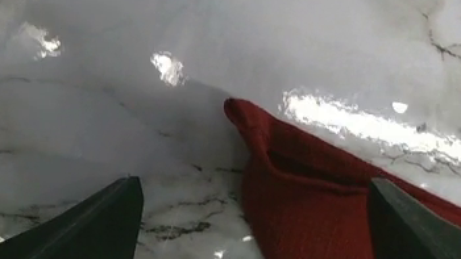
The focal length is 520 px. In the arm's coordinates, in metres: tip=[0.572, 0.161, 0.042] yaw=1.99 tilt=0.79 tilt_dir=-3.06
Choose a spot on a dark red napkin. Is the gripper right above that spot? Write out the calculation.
Dark red napkin: at (304, 188)
Spot straight below the gripper: (240, 179)
Offset right in the picture ≈ 0.019 m
Offset up in the picture ≈ -0.003 m
Picture right, in the arm's axes = (cos(yaw), sin(yaw)) = (cos(1.99), sin(1.99)) = (-0.407, 0.913)
Picture up, in the arm's axes = (-sin(yaw), cos(yaw)) = (-0.913, -0.407)
Move = offset right × picture right + offset up × picture up = 0.019 × (-0.407, 0.913) + (-0.003) × (-0.913, -0.407) = (-0.005, 0.019) m
Target = tip + move = (0.572, 0.161) + (-0.005, 0.019) = (0.567, 0.180) m
Distance to move = √((-0.005)² + 0.019²) = 0.01965 m
Lined up (within 0.02 m)? 0.01965 < 0.02, so yes
